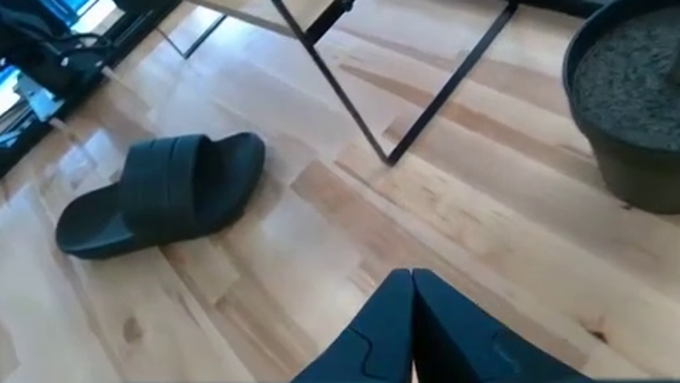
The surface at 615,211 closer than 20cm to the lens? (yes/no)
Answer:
no
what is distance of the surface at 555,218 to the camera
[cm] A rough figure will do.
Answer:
32cm.
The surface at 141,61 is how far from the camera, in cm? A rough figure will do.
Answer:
It's 71cm away.
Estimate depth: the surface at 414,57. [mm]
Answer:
Maybe 458mm.
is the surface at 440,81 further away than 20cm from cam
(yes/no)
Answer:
yes
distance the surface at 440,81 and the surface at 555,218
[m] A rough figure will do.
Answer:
I'd say 0.17m.
